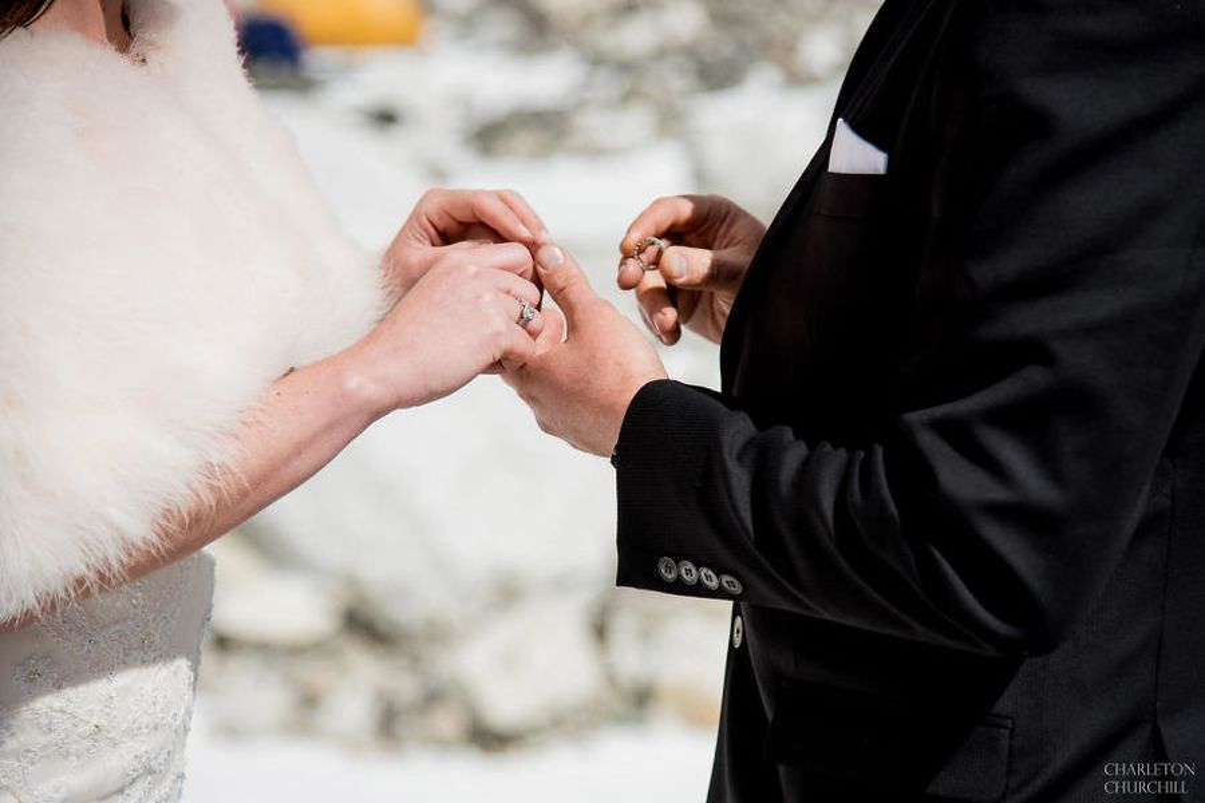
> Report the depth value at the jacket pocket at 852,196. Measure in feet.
About 4.4 ft.
